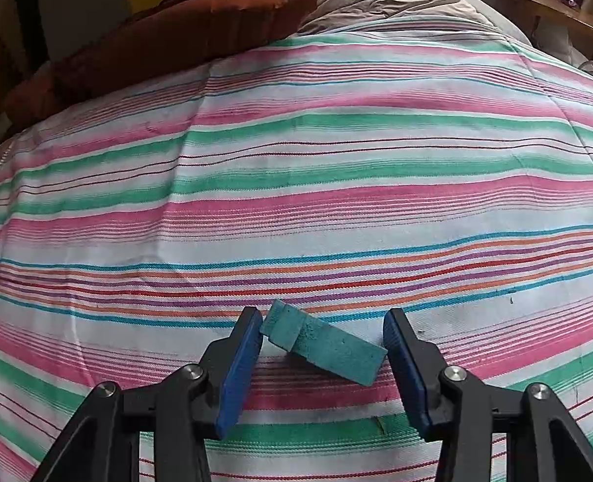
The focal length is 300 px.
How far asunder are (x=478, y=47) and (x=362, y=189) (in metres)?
0.25

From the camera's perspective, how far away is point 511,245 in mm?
134

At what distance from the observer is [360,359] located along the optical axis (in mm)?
99

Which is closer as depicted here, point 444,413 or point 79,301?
point 444,413

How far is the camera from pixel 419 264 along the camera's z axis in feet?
0.45

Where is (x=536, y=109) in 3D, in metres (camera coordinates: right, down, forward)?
(0.209, -0.116, 0.184)

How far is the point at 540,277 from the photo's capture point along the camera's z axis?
123mm

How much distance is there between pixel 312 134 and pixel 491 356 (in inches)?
6.50

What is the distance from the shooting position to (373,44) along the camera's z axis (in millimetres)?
246

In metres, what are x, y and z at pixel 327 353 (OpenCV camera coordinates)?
(0.011, 0.040, 0.101)

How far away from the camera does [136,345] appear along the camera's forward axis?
0.13 m

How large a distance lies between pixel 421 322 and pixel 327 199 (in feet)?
0.27

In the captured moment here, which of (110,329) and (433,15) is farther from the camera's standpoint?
(433,15)

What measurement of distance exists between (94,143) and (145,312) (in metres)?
0.18

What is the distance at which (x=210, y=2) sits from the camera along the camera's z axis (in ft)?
0.68

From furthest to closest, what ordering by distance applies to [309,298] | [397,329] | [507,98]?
[507,98] > [309,298] > [397,329]

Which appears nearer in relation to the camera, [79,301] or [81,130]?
[79,301]

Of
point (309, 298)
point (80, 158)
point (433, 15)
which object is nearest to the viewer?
point (309, 298)

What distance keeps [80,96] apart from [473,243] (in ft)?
1.41

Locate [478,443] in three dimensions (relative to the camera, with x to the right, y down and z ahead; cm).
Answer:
(3.9, 4.6, 4.7)

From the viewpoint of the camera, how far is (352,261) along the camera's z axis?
144 mm

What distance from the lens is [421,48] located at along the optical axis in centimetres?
23.9

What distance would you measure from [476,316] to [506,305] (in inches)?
0.77
